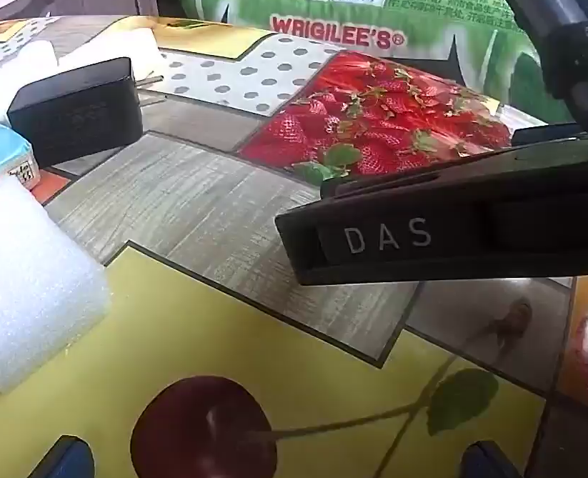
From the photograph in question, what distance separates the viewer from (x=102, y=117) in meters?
0.200

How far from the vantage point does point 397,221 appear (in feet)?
0.310

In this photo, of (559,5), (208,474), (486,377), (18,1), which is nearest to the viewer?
(559,5)

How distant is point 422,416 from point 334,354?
3.3 cm

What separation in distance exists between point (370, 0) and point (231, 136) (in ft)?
1.323

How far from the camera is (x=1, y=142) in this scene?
172 millimetres

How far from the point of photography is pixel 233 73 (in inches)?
10.40

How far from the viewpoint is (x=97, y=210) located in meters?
0.179

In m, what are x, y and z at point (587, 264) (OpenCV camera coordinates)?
(0.053, 0.002, 0.067)

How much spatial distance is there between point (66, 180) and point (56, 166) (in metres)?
0.020

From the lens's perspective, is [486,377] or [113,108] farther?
[113,108]

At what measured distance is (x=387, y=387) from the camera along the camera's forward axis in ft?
0.395

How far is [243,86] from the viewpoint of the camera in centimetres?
25.2

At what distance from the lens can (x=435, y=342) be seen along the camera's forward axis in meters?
0.132

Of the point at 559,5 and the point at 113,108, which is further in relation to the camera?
the point at 113,108

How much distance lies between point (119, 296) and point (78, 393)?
39mm

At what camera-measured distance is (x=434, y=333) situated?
13.4 centimetres

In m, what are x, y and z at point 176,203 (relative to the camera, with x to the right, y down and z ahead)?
(-0.049, -0.016, 0.181)

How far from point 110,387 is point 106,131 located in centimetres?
13.9

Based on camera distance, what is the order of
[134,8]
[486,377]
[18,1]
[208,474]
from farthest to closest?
[134,8] → [18,1] → [486,377] → [208,474]

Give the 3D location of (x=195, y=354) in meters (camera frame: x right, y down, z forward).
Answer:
(-0.030, 0.035, 0.128)

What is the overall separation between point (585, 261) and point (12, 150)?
21.1cm

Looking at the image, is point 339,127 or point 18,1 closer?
point 339,127
